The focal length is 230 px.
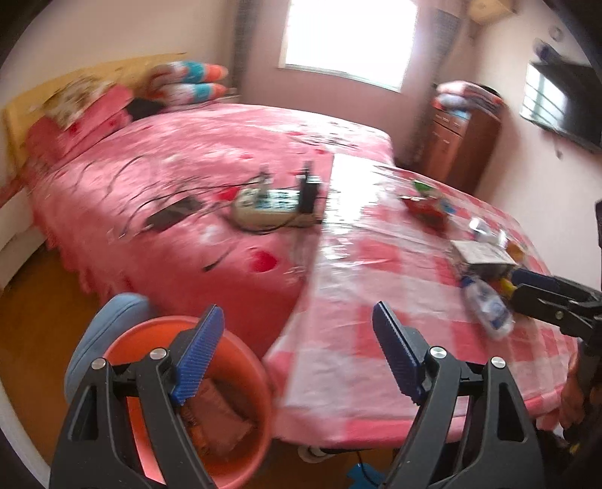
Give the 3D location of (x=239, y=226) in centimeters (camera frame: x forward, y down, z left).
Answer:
(43.5, -3.8, 11.2)

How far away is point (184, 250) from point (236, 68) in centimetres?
293.8

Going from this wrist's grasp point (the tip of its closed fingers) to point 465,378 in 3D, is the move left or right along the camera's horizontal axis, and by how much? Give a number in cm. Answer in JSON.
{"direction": "right", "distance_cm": 6.0}

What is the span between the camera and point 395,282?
242 mm

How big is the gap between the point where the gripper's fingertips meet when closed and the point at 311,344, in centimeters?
6.8

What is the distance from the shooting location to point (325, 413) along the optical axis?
5.29 inches

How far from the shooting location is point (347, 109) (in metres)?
2.299

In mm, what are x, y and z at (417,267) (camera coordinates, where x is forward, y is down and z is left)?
(268, 27, -154)

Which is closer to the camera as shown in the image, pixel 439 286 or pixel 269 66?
pixel 439 286

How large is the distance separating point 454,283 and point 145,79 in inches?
90.18

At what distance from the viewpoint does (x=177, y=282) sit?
34.5 centimetres

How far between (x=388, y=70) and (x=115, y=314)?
2.982 m

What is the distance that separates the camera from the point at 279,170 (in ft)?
2.160

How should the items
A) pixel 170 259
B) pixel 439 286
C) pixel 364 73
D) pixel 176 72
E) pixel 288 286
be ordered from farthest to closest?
1. pixel 364 73
2. pixel 176 72
3. pixel 170 259
4. pixel 288 286
5. pixel 439 286

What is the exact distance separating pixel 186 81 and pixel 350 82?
1752 millimetres

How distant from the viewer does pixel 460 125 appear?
123.8cm

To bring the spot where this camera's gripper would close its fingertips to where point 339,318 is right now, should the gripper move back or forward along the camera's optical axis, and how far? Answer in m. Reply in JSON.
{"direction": "forward", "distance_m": 0.070}

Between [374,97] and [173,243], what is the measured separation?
104.58 inches

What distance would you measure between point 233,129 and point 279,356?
41.26 inches

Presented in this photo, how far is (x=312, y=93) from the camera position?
7.510 feet

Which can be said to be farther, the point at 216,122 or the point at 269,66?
the point at 269,66

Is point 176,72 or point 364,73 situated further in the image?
point 364,73

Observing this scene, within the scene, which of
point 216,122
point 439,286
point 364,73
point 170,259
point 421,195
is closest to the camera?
point 439,286

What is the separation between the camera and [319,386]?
0.494 ft

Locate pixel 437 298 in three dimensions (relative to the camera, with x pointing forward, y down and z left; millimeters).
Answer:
(230, 61, -163)

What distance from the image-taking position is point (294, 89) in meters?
2.313

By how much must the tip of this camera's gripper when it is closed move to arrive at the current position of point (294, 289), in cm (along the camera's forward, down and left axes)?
(18.7, 2.6, 0.5)
